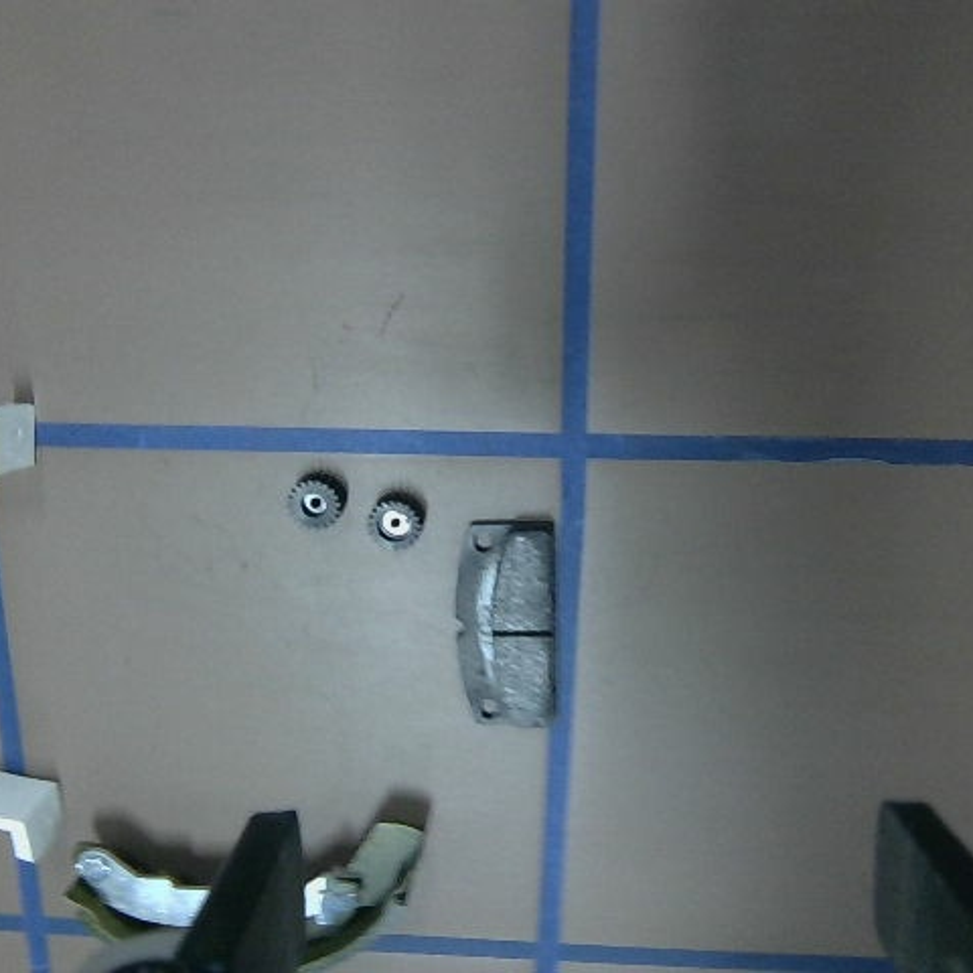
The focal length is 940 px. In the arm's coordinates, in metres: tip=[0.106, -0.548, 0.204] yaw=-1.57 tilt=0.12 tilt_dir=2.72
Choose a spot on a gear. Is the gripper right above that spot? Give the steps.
Gear: at (317, 497)
Where the gripper would land: (572, 512)
Error right in the image ≈ -0.102 m
Error up in the image ≈ 0.007 m
Image right, in the arm's axes = (cos(yaw), sin(yaw)) = (cos(-1.57), sin(-1.57)) = (0.001, -1.000)
Image up, in the arm's axes = (-sin(yaw), cos(yaw)) = (1.000, 0.001)
Move = error right · image right + error up · image up = -0.102 · (0.001, -1.000) + 0.007 · (1.000, 0.001) = (0.007, 0.102) m
Goal = tip + move = (0.106, -0.548) + (0.007, 0.102) = (0.113, -0.446) m
Length of the move = √(0.007² + 0.102²) = 0.102 m
Lined up (within 0.02 m)? 0.102 ≥ 0.02, so no
